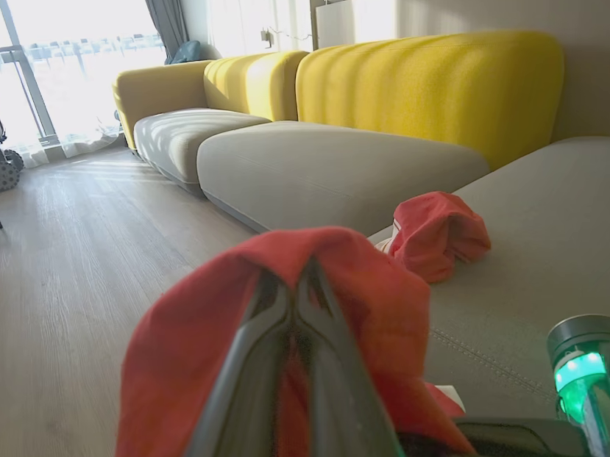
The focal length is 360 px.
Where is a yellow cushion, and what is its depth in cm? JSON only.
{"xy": [456, 88], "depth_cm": 118.4}
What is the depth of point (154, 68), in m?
2.672
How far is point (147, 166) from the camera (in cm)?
274.6
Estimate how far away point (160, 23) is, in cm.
349.4
